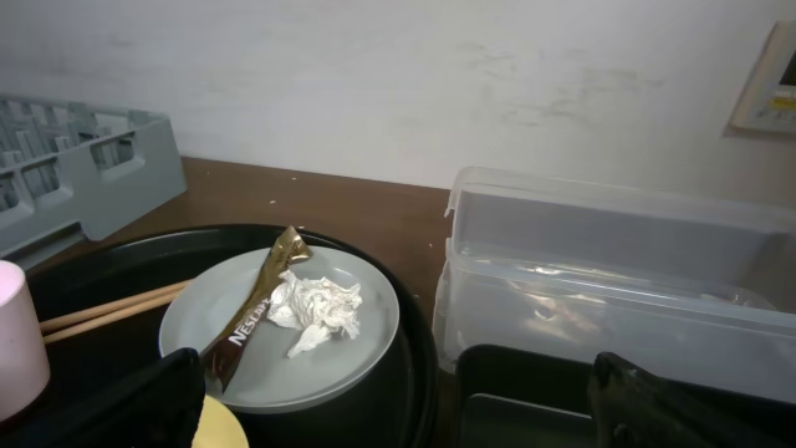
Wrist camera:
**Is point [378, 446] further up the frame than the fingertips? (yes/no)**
no

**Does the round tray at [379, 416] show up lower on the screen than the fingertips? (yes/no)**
yes

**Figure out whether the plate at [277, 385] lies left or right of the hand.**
left

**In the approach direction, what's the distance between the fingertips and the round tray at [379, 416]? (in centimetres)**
around 12.3 centimetres

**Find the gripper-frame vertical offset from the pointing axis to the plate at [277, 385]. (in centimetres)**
down 15.4 centimetres

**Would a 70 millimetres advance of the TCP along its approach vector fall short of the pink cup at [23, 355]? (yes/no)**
yes

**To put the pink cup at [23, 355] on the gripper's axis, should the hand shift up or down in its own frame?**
down

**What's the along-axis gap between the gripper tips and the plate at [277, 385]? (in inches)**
around 5.6 inches

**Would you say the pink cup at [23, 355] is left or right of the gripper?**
left

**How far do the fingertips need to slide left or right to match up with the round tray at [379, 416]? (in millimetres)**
left 11 millimetres

